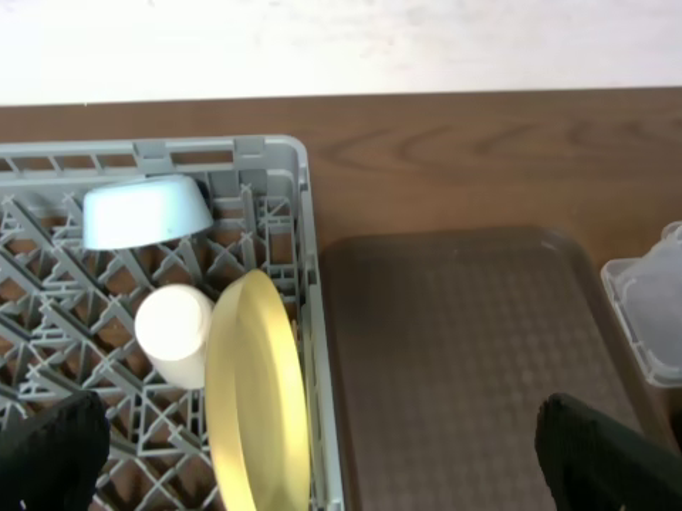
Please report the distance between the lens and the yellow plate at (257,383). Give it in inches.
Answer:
Approximately 12.2 inches.
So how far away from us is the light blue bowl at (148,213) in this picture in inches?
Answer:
Approximately 15.0 inches.
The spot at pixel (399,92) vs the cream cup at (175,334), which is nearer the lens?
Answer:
The cream cup at (175,334).
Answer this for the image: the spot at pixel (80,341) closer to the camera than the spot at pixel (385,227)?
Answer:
Yes.
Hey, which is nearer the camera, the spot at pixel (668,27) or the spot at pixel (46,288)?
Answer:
The spot at pixel (46,288).
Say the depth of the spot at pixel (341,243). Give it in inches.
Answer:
Approximately 20.0 inches.
